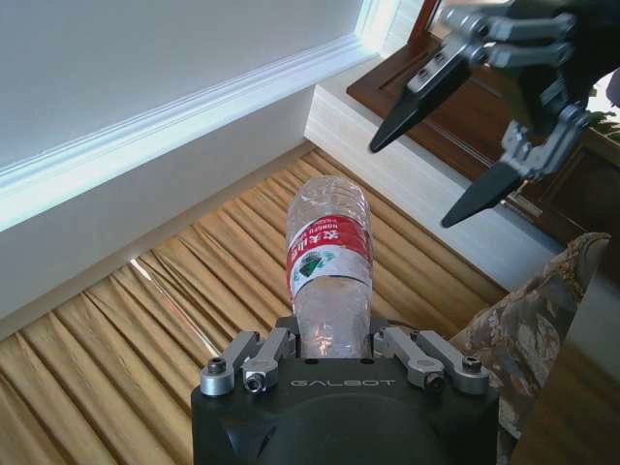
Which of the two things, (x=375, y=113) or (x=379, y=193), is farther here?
(x=379, y=193)

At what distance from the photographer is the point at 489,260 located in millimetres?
2248

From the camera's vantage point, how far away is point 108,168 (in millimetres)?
1681

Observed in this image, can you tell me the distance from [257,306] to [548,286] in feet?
5.53

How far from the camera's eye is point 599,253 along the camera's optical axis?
109.2cm

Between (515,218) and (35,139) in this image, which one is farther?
(515,218)

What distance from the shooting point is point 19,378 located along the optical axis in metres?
1.86

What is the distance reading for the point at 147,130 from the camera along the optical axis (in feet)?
6.08

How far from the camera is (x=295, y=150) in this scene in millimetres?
2989

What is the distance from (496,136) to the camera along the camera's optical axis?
2.14 metres

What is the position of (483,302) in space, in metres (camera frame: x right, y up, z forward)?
(1.203, -0.454, 2.645)

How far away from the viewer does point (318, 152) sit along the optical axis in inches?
126.86

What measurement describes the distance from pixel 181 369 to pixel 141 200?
0.92 m

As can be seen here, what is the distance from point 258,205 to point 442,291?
4.808 ft

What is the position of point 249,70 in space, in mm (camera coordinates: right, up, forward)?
(-366, 993, 2250)

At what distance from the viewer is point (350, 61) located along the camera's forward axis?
2658 mm

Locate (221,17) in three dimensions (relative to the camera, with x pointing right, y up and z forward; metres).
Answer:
(-0.436, 1.067, 1.837)

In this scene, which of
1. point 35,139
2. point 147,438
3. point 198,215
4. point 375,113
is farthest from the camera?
point 198,215

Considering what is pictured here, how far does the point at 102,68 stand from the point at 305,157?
184.3cm

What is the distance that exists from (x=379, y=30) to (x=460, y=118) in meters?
1.06

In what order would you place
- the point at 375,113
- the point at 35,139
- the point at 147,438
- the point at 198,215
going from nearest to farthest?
the point at 35,139
the point at 147,438
the point at 375,113
the point at 198,215

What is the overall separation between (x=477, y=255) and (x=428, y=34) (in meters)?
1.54

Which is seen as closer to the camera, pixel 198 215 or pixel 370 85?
pixel 370 85
